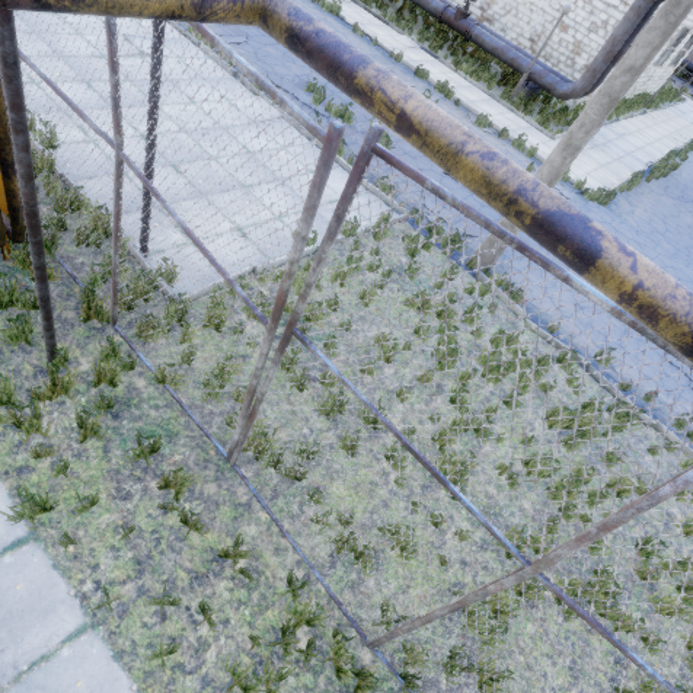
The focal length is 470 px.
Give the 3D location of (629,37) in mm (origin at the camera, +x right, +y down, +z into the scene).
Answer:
(10651, -11651, 19735)

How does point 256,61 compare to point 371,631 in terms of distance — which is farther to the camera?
point 256,61

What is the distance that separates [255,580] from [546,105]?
2293 centimetres

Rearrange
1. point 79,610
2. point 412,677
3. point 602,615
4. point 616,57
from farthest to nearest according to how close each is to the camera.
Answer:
point 616,57, point 602,615, point 412,677, point 79,610

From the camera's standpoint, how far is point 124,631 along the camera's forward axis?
153 inches

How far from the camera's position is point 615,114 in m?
26.0

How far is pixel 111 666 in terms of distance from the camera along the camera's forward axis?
3.68m

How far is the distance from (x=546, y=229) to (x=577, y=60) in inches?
1093

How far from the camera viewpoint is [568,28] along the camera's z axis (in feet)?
77.5

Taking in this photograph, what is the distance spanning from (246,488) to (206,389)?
129 centimetres

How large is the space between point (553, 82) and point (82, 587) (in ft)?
78.1

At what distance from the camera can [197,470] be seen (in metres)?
5.13

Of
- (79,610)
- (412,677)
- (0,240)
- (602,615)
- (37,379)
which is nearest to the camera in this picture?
(79,610)

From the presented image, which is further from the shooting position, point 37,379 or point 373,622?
point 37,379

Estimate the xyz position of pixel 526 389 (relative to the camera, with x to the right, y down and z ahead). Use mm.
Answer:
(3039, 789, 8254)

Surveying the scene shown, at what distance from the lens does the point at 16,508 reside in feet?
13.7

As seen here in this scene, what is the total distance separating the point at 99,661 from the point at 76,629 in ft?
1.14

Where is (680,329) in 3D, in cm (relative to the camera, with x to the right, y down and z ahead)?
(84, -3, 127)

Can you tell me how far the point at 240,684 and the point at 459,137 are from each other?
15.1 feet

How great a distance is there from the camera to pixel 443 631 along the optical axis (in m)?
5.05

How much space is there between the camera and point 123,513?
4.52m

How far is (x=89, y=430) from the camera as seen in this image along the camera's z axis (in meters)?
4.79

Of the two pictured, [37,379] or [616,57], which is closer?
[37,379]
